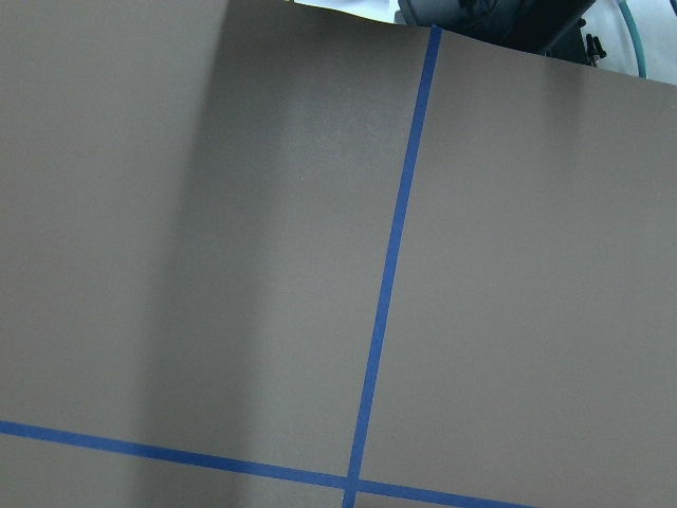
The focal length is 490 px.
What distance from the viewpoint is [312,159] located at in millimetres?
426

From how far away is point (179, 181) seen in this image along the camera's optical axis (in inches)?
16.42

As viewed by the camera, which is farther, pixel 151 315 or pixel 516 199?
pixel 516 199

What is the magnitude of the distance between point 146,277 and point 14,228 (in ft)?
0.38

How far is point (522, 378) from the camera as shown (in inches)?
16.84

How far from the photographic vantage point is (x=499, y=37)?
0.51 meters

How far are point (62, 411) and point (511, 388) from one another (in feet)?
1.24

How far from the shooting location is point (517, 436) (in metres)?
0.42

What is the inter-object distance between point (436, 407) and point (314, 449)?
110mm

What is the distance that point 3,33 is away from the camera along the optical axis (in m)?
0.41

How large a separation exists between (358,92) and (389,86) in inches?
1.15

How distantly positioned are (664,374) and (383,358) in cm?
25.5

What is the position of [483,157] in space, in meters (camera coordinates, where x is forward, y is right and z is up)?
(0.436, 0.130, 0.085)

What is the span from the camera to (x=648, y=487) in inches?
16.92

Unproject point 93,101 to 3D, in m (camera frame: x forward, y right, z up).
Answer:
(0.416, -0.209, 0.129)

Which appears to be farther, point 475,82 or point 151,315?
point 475,82

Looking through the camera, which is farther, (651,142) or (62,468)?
(651,142)

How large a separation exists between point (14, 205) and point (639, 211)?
546mm

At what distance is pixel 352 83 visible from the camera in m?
0.43

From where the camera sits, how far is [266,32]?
0.43 metres

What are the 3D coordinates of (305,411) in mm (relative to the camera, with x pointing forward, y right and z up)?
(414, -28, -135)
